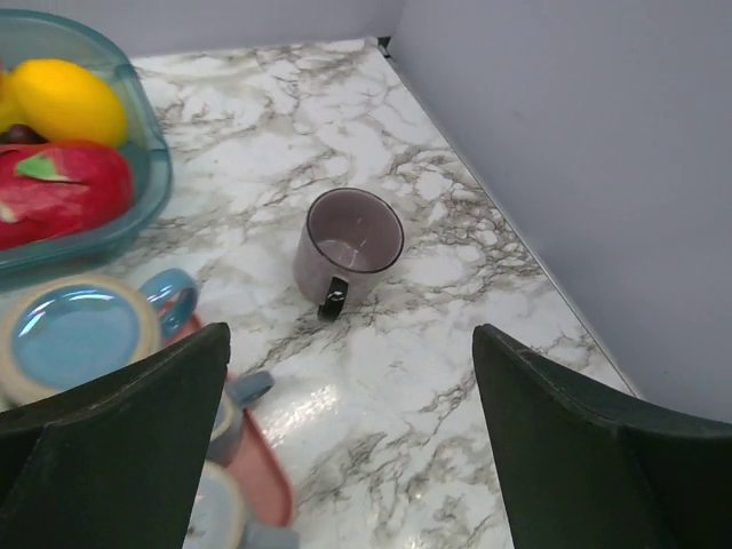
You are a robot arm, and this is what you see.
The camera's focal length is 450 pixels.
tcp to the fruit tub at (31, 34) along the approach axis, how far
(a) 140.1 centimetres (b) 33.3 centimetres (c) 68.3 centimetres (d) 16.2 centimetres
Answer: b
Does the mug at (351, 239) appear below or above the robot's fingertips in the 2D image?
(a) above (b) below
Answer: a
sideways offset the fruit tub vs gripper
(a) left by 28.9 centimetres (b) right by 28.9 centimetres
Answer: a
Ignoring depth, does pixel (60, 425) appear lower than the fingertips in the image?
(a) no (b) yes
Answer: b
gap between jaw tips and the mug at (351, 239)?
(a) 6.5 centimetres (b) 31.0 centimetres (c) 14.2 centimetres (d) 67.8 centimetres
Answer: b
